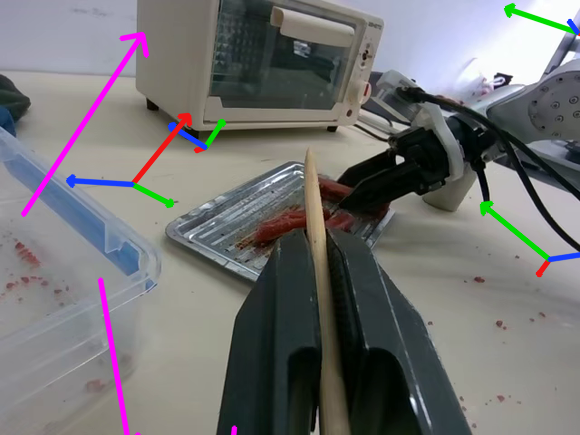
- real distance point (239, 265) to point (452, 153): 8.6 in
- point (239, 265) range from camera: 9.9 in
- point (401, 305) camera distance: 2.7 in
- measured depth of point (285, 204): 14.1 in
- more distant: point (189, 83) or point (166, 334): Point (189, 83)
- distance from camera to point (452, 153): 12.7 in
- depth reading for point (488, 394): 8.6 in
